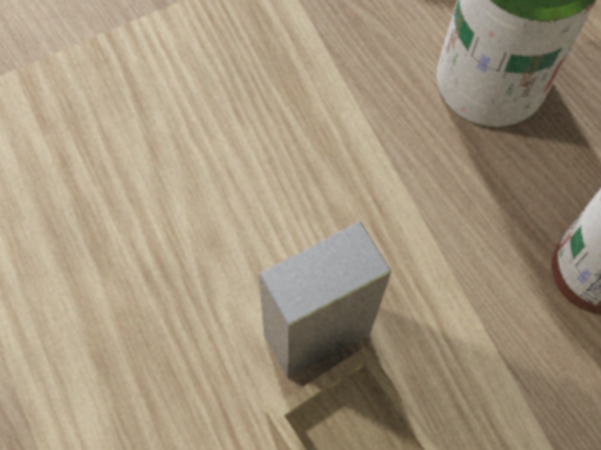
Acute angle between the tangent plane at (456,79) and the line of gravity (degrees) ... 0 deg
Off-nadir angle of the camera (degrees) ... 21 deg
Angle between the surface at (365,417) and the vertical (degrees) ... 90 deg
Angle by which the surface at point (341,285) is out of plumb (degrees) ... 89 deg
